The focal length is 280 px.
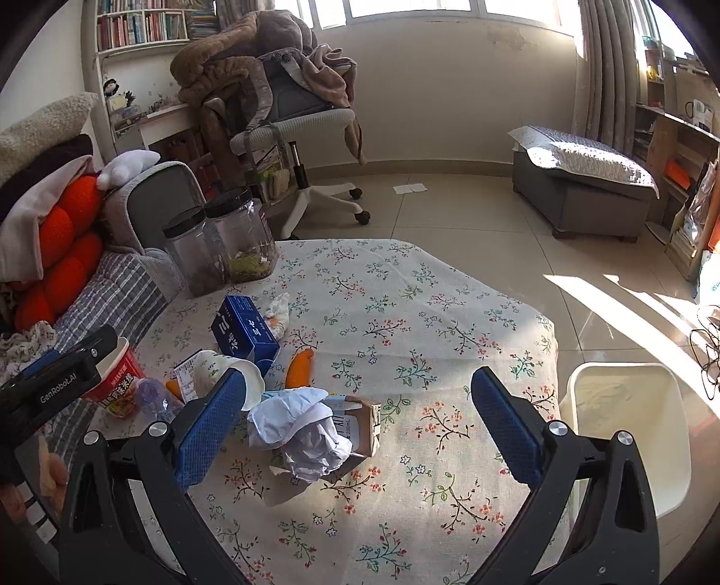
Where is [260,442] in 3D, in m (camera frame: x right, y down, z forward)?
(-0.075, 0.111, 0.178)

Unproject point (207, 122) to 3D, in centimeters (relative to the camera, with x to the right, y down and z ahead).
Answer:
(-63.3, -71.2, 86.0)

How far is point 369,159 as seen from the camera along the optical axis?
1687 mm

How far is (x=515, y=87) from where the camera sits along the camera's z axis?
1082 millimetres

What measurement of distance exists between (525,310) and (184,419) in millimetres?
403

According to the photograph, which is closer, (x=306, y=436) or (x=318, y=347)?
(x=306, y=436)

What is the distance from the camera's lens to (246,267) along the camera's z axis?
491mm

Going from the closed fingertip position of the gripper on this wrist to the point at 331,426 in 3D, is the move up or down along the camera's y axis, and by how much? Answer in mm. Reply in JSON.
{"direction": "down", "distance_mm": 72}

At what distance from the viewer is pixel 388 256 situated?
487 millimetres

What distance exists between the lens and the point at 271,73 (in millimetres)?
820

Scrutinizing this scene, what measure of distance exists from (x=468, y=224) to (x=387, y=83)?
1.05 m

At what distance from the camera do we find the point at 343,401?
23.8 cm

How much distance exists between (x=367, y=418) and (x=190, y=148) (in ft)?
5.45

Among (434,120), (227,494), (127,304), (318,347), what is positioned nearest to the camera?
(227,494)

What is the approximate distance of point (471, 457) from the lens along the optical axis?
211 millimetres

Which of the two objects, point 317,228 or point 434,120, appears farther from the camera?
point 434,120

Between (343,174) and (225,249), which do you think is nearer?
(225,249)

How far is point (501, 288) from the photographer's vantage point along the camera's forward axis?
754 mm

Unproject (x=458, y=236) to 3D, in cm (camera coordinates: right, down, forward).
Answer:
(37.6, -22.3, 100.2)

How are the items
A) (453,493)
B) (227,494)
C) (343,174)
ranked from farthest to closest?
1. (343,174)
2. (227,494)
3. (453,493)

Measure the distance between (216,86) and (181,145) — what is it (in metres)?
0.57

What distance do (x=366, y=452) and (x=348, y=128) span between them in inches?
50.59

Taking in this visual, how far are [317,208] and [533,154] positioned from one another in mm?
1044

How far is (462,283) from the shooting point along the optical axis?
44.0 cm

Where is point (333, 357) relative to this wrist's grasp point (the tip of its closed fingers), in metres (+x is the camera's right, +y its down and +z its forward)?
(-0.035, 0.042, 0.211)

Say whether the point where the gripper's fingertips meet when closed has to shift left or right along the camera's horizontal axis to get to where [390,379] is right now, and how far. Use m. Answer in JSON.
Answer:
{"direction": "right", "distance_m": 0.033}

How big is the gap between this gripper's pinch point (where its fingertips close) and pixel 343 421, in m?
0.13
